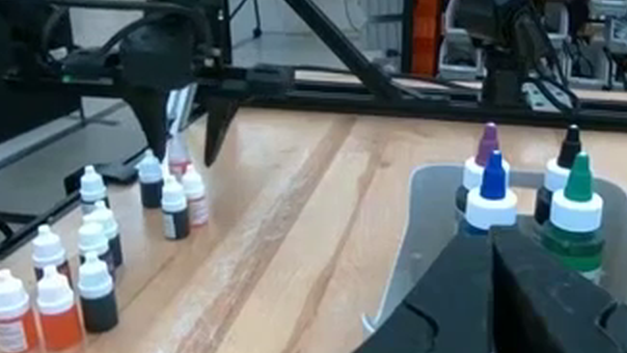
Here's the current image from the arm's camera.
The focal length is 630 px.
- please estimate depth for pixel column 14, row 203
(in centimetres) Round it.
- ~245 cm
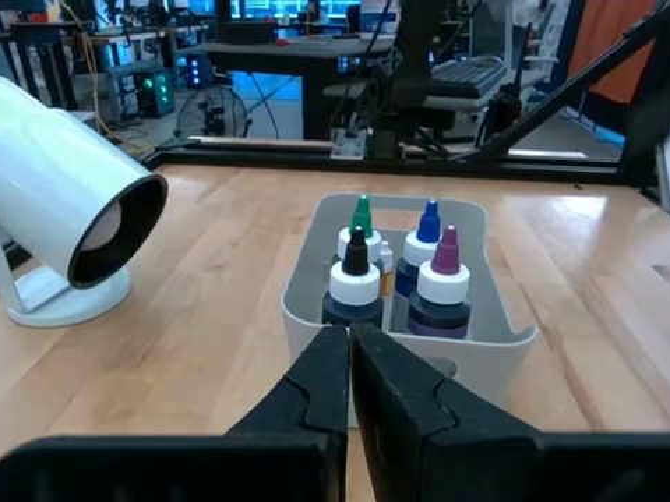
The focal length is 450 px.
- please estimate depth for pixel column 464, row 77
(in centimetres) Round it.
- ~102 cm
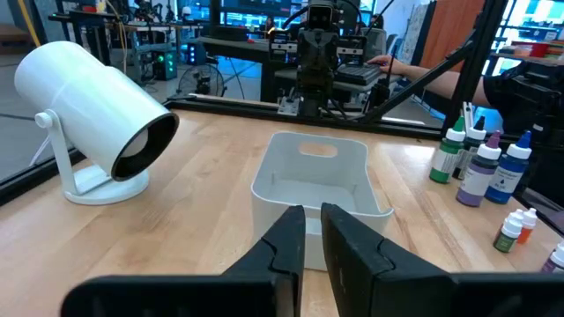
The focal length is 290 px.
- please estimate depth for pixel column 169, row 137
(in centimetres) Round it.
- ~40 cm
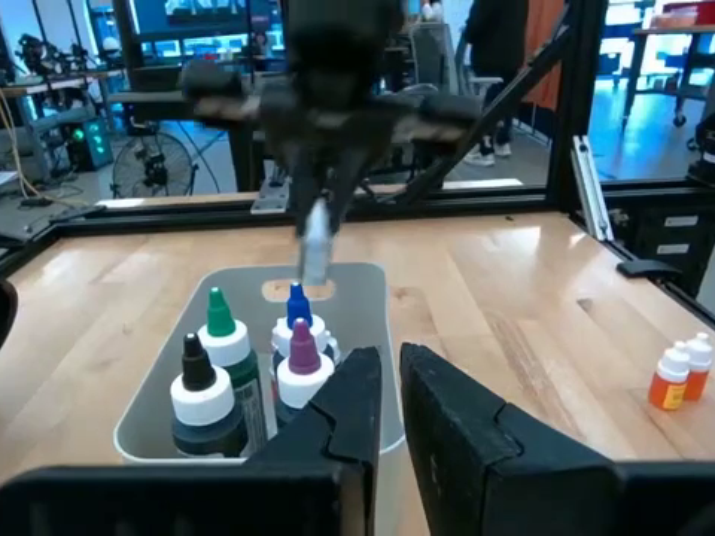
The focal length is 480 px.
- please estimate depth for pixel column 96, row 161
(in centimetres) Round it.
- ~405 cm
